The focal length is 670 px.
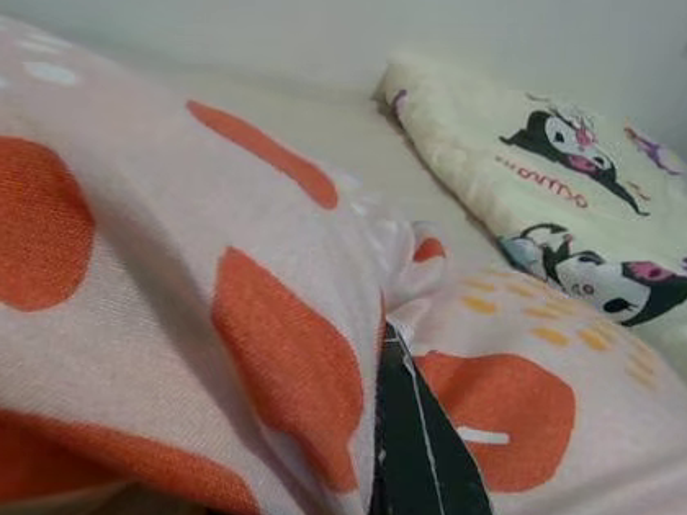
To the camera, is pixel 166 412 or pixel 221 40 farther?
pixel 221 40

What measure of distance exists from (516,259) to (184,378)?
717mm

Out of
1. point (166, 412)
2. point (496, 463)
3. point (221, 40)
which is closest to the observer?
point (166, 412)

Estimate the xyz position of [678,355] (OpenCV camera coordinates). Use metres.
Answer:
(0.321, 0.094, 0.671)

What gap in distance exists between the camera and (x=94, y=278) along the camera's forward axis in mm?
63

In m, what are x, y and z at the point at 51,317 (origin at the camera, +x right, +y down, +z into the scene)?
(-0.027, 0.006, 0.060)

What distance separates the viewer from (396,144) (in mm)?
912

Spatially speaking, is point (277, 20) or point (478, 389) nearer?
point (478, 389)

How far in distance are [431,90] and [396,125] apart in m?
0.067

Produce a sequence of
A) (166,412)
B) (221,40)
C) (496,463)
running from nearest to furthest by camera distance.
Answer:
(166,412), (496,463), (221,40)

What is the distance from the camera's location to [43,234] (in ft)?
0.209

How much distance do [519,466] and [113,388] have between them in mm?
67

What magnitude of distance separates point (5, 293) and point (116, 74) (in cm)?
4.2

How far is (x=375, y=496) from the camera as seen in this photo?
72 mm

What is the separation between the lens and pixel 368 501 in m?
0.069

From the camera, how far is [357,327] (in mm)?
76

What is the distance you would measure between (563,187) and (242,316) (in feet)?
2.926

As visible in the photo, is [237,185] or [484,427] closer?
[237,185]

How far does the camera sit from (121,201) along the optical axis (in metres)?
0.065

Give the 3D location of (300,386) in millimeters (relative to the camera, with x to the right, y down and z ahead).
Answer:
(-4, 12, 62)

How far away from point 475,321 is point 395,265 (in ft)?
0.067

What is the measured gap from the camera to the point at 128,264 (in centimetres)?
6.4

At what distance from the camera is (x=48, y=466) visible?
66mm
